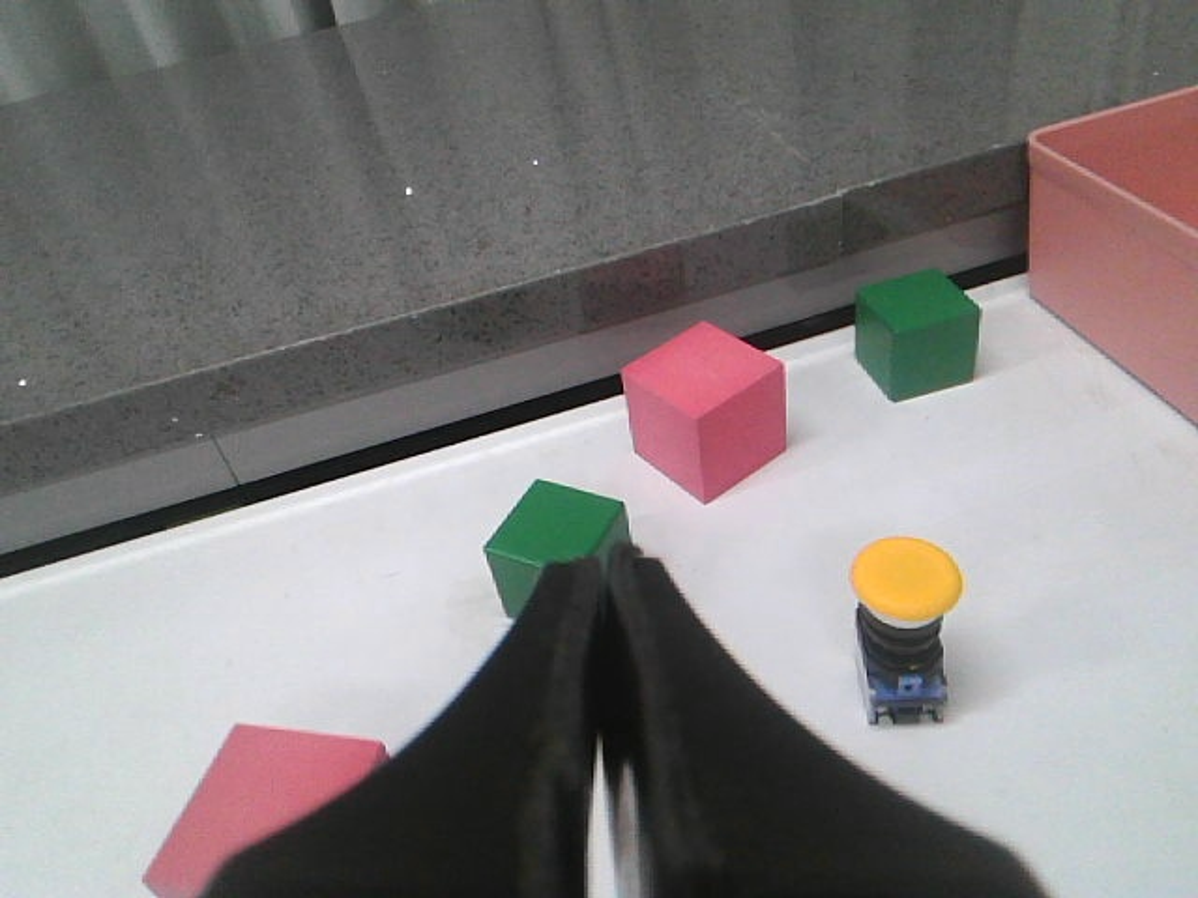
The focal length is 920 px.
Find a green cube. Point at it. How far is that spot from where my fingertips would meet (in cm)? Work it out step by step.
Where the fingertips would meet: pixel (596, 673), depth ≈ 11.6 cm
Green cube: pixel (553, 543), depth ≈ 40.7 cm
Forward = object depth − fingertip depth = 40.7 − 11.6 = 29.1 cm
Right of the fingertips ≈ -2.0 cm
Down from the fingertips ≈ 2.5 cm
Straight-line distance = √(forward² + right² + down²) = √(29.1² + (-2.0)² + 2.5²) = 29.3 cm
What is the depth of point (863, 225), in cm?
52.3
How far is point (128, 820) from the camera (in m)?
0.385
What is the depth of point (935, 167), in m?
0.519
